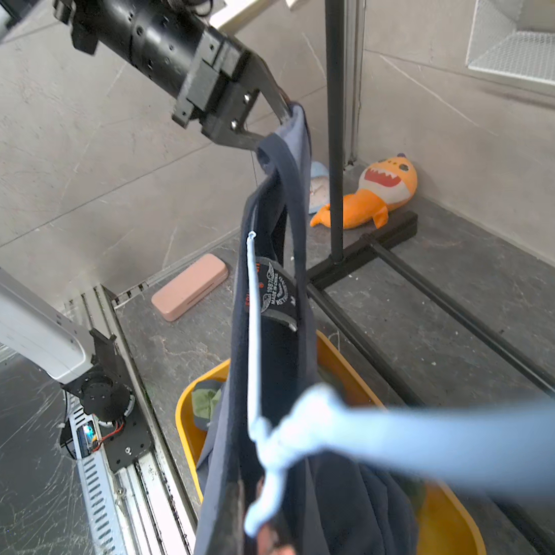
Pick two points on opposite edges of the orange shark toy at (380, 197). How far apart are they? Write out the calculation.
Actual size ≈ 9.5 cm
Endpoints: (360, 177), (392, 210)
Size in pixels = sqrt((392 - 360)^2 + (210 - 177)^2) = 46 px
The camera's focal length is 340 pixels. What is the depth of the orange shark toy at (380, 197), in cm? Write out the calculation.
Distance = focal length * actual size / size in pixels = 340 * 9.5 / 46 = 70.2 cm
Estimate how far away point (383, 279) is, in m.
0.646
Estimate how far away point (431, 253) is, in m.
0.664
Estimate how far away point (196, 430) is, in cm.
48.6
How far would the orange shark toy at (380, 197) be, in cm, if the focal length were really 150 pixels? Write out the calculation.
Distance = focal length * actual size / size in pixels = 150 * 9.5 / 46 = 31.0 cm
